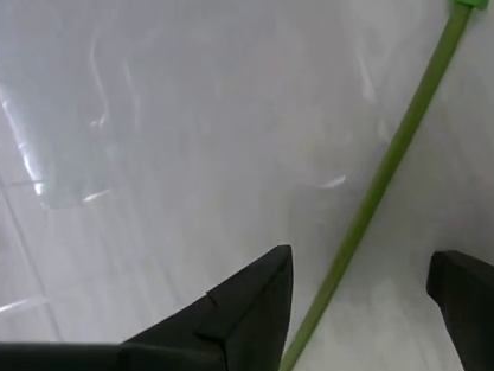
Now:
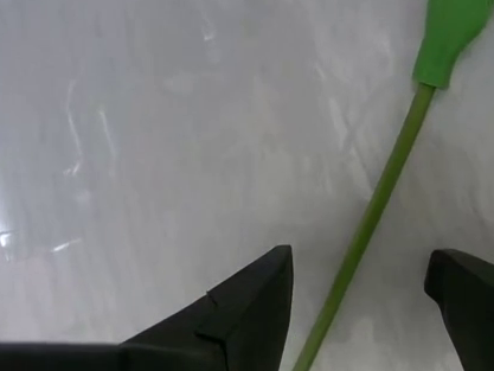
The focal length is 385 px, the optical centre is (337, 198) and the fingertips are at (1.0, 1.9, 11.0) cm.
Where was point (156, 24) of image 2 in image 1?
out of view
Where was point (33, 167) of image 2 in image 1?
[63, 119]
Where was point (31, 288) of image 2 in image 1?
[66, 235]
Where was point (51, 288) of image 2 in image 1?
[84, 236]
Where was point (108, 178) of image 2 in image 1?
[133, 130]
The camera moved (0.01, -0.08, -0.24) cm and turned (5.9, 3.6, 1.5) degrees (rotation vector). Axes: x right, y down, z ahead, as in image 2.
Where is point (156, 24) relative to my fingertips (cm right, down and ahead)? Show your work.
Match in image 1: out of view, so can't triangulate
Depth: about 9.7 cm
Right of the camera = (x - centre x) * depth / focal length = (156 - 337) * 9.7 / 385 = -4.6 cm
Down from the camera = (y - centre y) * depth / focal length = (24 - 198) * 9.7 / 385 = -4.4 cm
Offset = (right, down, depth) - fingertips = (-4.6, -4.4, 9.7) - (1.0, 1.9, 11.0) = (-5.6, -6.3, -1.3) cm
Between the fingers? no
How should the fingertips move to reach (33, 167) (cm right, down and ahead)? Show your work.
Match in image 1: (63, 119)
Lens distortion: small
Without the rotation = (63, 119) rotated by (-5.9, -3.6, -1.5) degrees = (28, 165)
Parallax in x = 28 - 33 = -5 px, too small to triangulate
Depth: about 10.5 cm
Right of the camera = (x - centre x) * depth / focal length = (33 - 337) * 10.5 / 385 = -8.3 cm
Down from the camera = (y - centre y) * depth / focal length = (167 - 198) * 10.5 / 385 = -0.8 cm
Offset = (right, down, depth) - fingertips = (-8.3, -0.8, 10.5) - (1.0, 1.9, 11.0) = (-9.3, -2.7, -0.5) cm
Between the fingers? no
